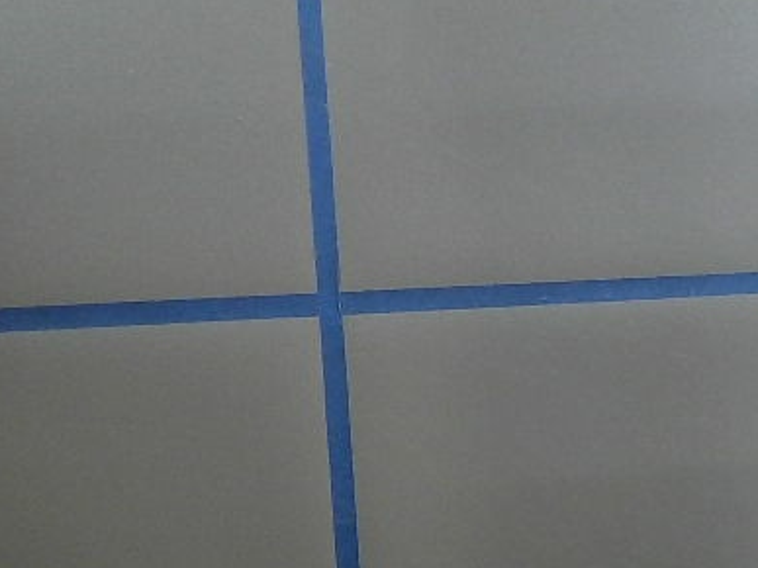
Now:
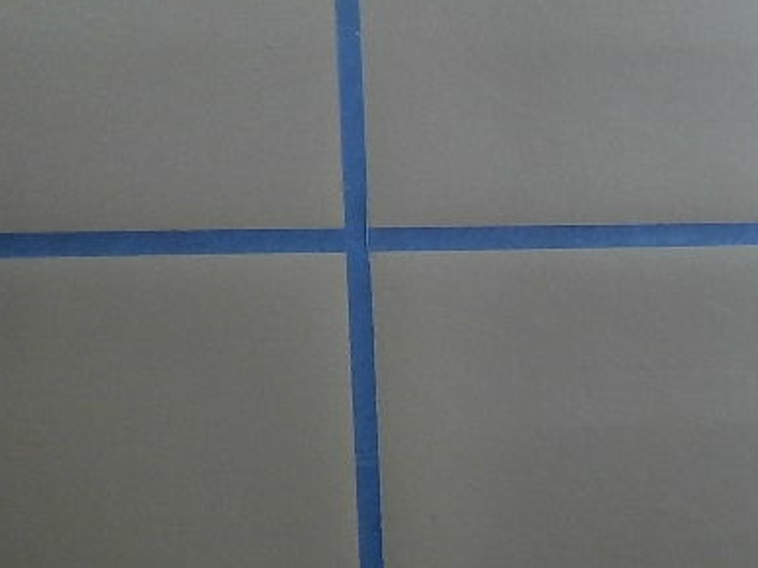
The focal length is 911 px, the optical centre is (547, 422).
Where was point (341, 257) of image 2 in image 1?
[314, 321]
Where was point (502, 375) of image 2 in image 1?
[474, 430]
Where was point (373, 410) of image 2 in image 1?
[349, 468]
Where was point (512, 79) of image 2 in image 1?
[476, 143]
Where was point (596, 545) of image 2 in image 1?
out of view
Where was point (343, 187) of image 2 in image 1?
[315, 253]
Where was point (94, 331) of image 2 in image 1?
[76, 401]
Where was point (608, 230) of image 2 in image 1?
[574, 286]
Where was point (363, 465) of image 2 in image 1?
[340, 522]
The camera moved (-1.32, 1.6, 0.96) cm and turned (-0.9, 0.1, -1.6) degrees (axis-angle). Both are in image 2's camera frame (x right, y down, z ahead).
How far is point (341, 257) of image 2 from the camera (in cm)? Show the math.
Match in image 1: (314, 321)
Lens distortion: small
Without the rotation = (314, 321) rotated by (0.9, -0.1, 1.6) degrees = (315, 300)
Disparity in y = 300 - 257 = 43 px
Pixels from centre = 300 - 422 = -122 px
Depth = (focal length * move down - pixels from centre * move ahead) / disparity = (911 * 1.6 - (-122) * 0.96) / 43 = (1457.6 - (-117.12)) / 43 = 1574.72 / 43 = 36.6 cm
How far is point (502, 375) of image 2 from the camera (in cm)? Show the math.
Match in image 1: (474, 430)
Lens distortion: small
Without the rotation = (474, 430) rotated by (0.9, -0.1, 1.6) degrees = (472, 414)
Disparity in y = 414 - 375 = 39 px
Pixels from centre = 414 - 422 = -8 px
Depth = (focal length * move down - pixels from centre * move ahead) / disparity = (911 * 1.6 - (-8) * 0.96) / 39 = (1457.6 - (-7.68)) / 39 = 1465.28 / 39 = 37.6 cm
